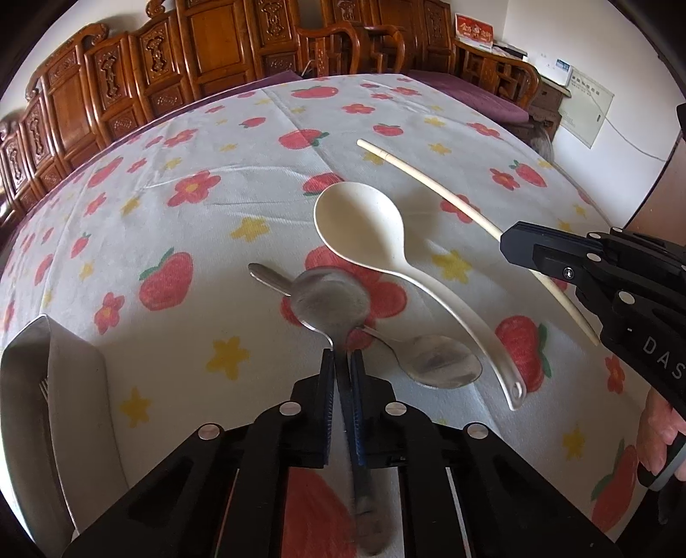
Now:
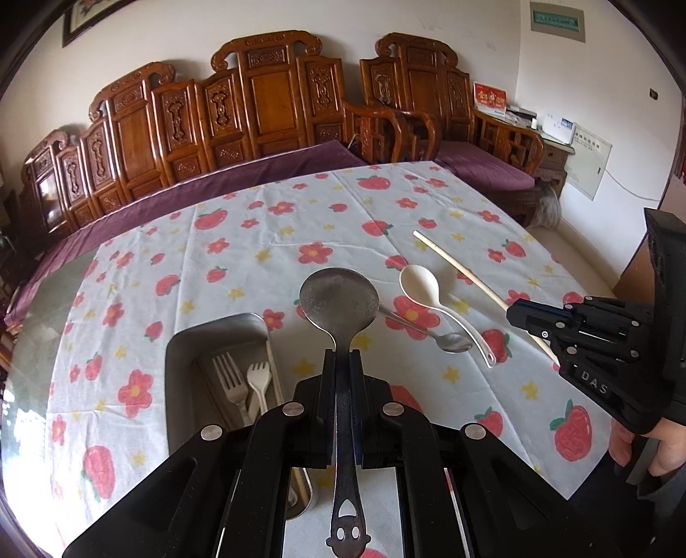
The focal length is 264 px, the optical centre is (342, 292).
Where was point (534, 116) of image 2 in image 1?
[525, 54]
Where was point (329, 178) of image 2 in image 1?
[255, 95]
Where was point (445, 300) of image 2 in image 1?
[418, 254]
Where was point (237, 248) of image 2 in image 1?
[110, 202]
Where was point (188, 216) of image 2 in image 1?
[88, 175]
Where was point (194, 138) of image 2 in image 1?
[128, 92]
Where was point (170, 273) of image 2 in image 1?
[49, 252]
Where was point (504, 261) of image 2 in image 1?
[519, 189]
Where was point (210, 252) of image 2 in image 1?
[86, 215]
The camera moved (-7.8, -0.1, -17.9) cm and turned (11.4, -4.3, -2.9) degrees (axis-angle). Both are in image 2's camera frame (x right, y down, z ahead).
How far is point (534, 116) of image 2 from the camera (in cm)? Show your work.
Same point in image 1: (525, 54)
Lens distortion: too large to triangulate
Depth by eye ≈ 114.2 cm
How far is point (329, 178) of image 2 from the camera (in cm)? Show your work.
Same point in image 1: (255, 95)
Lens distortion: too large to triangulate
Depth by eye ≈ 60.7 cm
